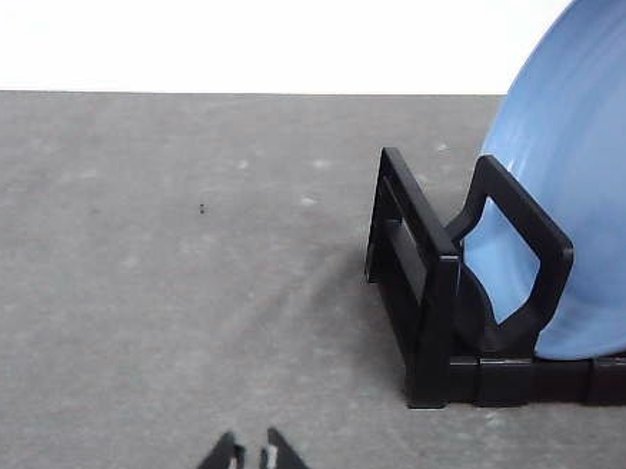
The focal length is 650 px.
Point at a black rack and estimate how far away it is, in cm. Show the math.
Location: (463, 356)
Endpoints: (528, 193), (528, 402)
Span in the image = 402 - 193 = 209 px
True span ≈ 9.6 cm
Distance = focal length × true span / span in the image = 650 × 9.6 / 209 = 29.9 cm
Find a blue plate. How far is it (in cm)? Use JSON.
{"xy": [590, 130], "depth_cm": 34.2}
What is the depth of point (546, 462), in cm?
27.1
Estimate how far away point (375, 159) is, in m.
0.556
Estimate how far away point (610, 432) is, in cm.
28.6
